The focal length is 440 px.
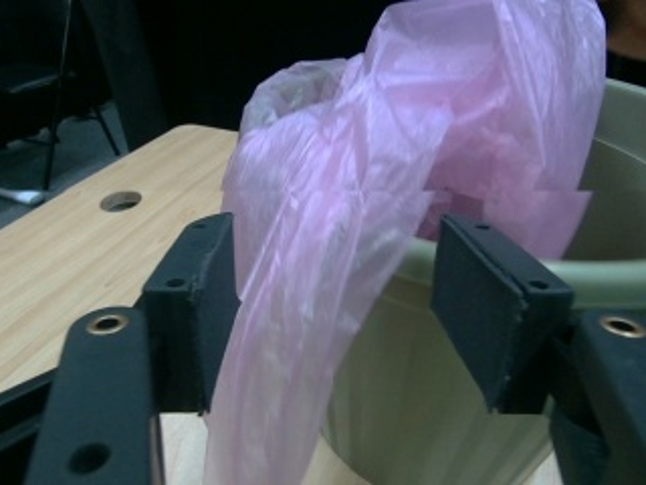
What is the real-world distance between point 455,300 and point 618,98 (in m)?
0.22

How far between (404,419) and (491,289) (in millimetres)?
140

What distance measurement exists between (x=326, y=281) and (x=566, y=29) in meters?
0.14

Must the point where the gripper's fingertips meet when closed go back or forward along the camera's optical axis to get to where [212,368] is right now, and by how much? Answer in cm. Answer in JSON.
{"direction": "back", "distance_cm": 2.9}

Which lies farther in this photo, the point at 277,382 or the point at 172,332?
the point at 277,382

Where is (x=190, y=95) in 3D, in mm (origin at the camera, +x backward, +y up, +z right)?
(-1532, 520, -472)

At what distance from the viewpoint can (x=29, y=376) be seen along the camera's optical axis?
1.046 feet

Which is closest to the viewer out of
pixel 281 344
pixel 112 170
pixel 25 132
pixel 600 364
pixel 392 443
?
pixel 600 364

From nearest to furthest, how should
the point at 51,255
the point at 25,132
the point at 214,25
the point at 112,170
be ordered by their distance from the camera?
the point at 51,255 < the point at 112,170 < the point at 214,25 < the point at 25,132

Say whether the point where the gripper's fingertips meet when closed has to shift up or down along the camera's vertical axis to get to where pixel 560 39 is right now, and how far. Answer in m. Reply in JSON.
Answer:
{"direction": "up", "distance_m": 0.082}

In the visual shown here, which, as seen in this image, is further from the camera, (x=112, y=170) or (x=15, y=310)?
(x=112, y=170)

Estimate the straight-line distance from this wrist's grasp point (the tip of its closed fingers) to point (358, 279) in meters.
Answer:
0.006

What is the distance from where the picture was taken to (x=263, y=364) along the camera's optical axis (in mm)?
123

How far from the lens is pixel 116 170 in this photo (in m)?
0.59

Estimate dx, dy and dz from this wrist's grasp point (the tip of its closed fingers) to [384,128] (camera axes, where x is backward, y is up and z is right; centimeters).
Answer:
(-3.2, 4.5, 1.6)

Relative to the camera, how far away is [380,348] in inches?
7.21

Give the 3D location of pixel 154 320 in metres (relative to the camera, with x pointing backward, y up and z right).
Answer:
(-0.074, -0.013, -0.029)

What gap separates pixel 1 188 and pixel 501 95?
7.016ft

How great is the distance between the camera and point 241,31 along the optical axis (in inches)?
51.58

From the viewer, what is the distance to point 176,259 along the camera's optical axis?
83 mm

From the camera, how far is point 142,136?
5.162 ft

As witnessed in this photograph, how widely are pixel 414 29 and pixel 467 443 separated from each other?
0.18m

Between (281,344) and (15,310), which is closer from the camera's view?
(281,344)

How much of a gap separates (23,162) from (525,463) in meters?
2.42

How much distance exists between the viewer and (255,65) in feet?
4.45

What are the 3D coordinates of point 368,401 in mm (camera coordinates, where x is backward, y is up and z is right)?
(-211, -76, 21)

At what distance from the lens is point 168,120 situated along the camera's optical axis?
1.59m
